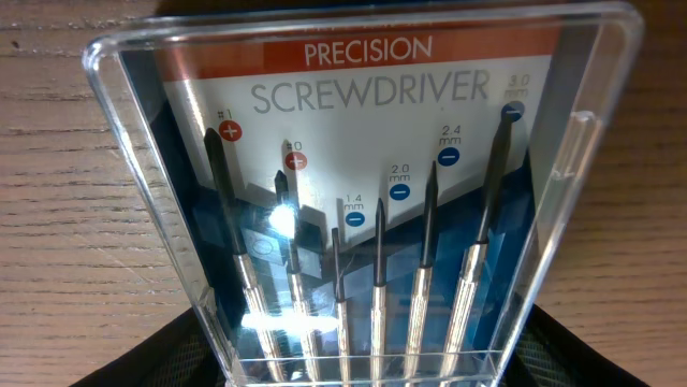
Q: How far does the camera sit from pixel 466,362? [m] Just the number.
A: 0.074
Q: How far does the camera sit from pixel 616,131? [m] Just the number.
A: 0.068
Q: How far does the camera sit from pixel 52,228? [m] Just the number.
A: 0.081
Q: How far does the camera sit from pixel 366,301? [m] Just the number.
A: 0.068
